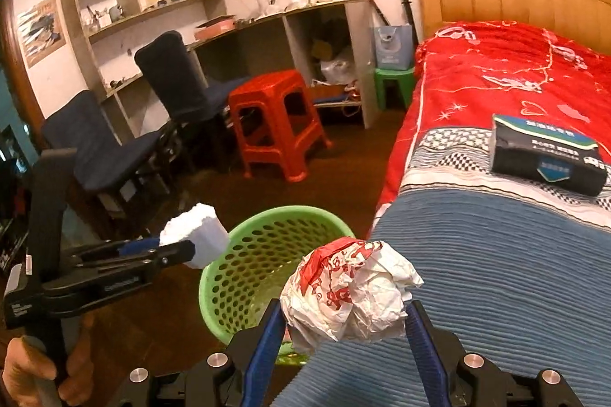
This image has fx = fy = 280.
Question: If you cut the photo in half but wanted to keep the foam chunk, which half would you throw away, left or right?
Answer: Right

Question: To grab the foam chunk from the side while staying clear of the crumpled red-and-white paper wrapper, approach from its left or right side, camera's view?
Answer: Left

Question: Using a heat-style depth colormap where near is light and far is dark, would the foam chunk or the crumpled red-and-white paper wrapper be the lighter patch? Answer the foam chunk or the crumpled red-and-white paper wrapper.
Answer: The crumpled red-and-white paper wrapper

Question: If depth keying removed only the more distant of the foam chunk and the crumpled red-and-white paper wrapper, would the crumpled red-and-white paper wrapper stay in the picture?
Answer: Yes

